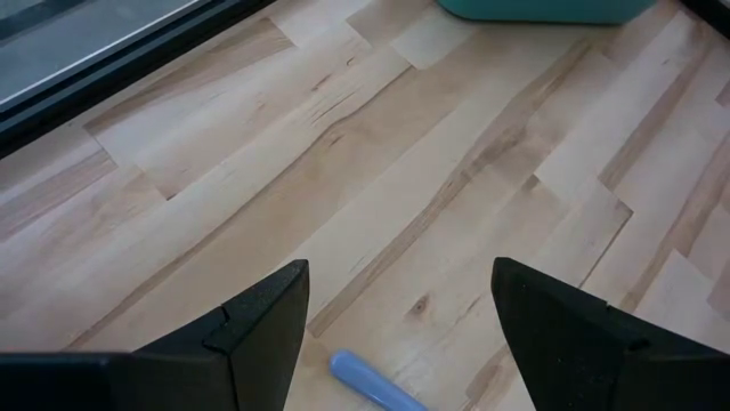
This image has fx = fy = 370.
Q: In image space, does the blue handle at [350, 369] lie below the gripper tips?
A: Yes.
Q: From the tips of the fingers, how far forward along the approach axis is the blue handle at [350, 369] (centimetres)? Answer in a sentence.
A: The forward offset of the blue handle at [350, 369] from the gripper's fingertips along the approach axis is 9.4cm.
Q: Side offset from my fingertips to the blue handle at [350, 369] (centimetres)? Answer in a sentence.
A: The side offset from the fingertips to the blue handle at [350, 369] works out to 2.2cm left.
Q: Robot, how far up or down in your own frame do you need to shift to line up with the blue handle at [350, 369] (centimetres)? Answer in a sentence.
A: In the gripper's frame, the blue handle at [350, 369] sits relative to its pointing line, up or down, at 12.5cm down.
